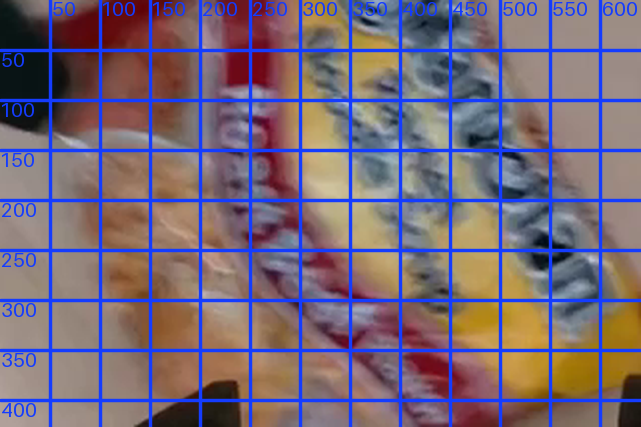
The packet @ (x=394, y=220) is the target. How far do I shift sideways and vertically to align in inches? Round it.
0 inches to the left, 1 inch up
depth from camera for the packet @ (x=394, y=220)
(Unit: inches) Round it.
5 inches
